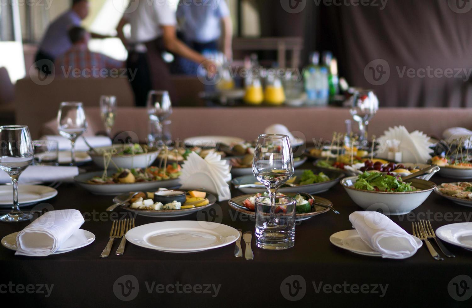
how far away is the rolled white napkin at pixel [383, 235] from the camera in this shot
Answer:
approx. 1.40 m
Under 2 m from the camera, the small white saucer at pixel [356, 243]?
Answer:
yes
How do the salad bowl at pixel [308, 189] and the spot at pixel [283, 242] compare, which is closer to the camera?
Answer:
the spot at pixel [283, 242]
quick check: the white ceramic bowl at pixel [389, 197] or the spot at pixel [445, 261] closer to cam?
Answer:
the spot at pixel [445, 261]
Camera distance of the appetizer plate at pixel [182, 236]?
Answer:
approx. 1.52 m
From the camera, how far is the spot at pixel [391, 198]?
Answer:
approx. 1.63 m
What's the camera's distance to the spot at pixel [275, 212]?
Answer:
approx. 1.46 m
